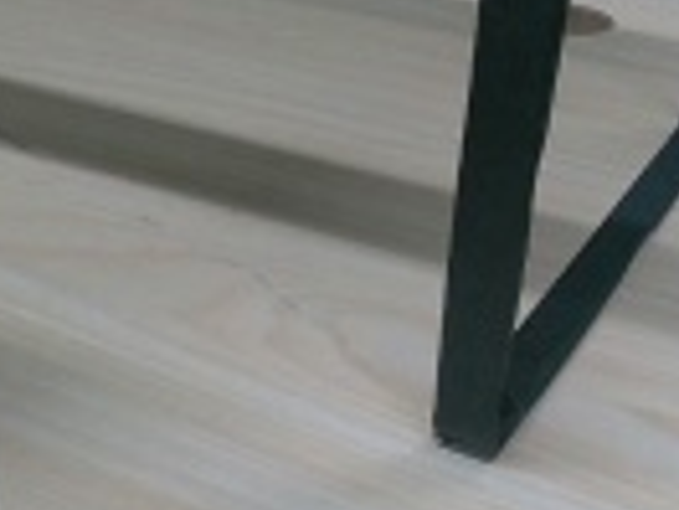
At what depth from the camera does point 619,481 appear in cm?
16.4

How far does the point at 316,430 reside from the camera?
0.173m

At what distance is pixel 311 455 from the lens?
0.166 meters

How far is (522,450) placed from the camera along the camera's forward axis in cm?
17.0

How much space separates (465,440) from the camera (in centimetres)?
16.7

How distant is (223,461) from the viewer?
0.164 meters
